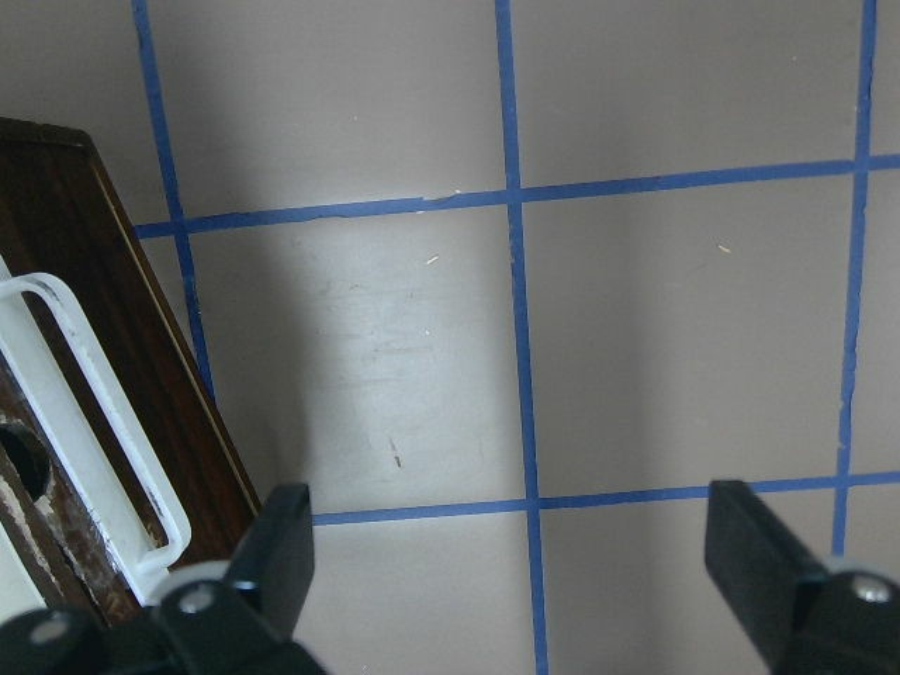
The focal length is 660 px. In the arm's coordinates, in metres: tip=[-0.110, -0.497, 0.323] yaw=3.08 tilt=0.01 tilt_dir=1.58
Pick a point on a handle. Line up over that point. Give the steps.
Handle: pixel (145, 563)
Going straight down, the gripper lands at: (486, 294)
Offset right in the picture ~ -0.178 m
Offset up in the picture ~ -0.111 m
Picture right, in the arm's axes = (cos(yaw), sin(yaw)) = (cos(3.08), sin(3.08)) = (-0.998, 0.062)
Picture up, in the arm's axes = (-sin(yaw), cos(yaw)) = (-0.062, -0.998)
Move = offset right * picture right + offset up * picture up = -0.178 * (-0.998, 0.062) + (-0.111) * (-0.062, -0.998) = (0.185, 0.100) m
Goal = tip + move = (-0.110, -0.497) + (0.185, 0.100) = (0.075, -0.397) m
Distance to move = sqrt(0.185**2 + 0.100**2) = 0.210 m
Lined up before moving (within 0.02 m)? 0.210 >= 0.02, so no
